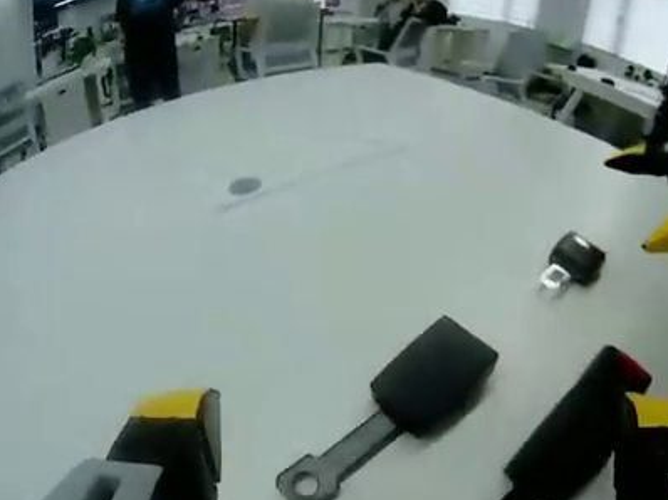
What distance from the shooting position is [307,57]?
2735 millimetres

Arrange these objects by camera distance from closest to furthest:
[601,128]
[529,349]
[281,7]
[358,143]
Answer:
[529,349] < [358,143] < [601,128] < [281,7]

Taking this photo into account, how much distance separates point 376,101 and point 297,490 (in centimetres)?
74.7

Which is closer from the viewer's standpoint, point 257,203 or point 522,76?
point 257,203

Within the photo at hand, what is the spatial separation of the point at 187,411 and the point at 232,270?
238 mm

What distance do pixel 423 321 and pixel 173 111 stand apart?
2.502ft

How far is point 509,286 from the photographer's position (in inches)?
11.37

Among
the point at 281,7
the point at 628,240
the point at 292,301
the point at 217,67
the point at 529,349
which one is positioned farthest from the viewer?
the point at 217,67

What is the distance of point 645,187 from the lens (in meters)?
0.445

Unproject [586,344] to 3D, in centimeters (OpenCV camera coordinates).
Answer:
(19.9, 8.1, 22.9)

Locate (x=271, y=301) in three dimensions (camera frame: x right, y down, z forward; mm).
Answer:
(-52, 42, 289)

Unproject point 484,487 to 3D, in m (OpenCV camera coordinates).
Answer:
(0.078, 0.141, 0.161)

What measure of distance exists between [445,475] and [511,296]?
0.557ft

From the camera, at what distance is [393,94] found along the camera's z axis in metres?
0.787

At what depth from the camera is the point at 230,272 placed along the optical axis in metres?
0.318

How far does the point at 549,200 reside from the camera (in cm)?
40.4

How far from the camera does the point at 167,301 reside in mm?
290

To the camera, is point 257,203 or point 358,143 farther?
point 358,143

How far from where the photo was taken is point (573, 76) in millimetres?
1640

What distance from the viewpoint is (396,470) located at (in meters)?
0.178

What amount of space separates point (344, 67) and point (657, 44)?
163.36 inches

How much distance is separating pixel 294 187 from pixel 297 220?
0.241 ft

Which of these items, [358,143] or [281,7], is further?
[281,7]
